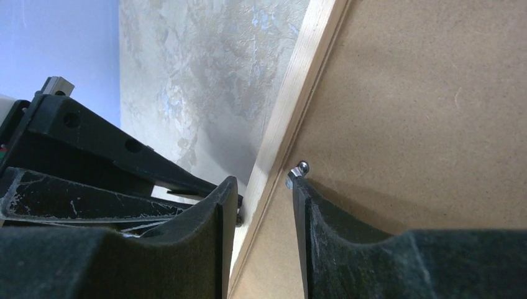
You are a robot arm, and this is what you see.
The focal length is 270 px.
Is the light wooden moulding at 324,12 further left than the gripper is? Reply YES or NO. NO
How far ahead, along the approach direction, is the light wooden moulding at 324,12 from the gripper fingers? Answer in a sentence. The approach depth from the fingertips to the light wooden moulding at 324,12 is about 3.8 cm.
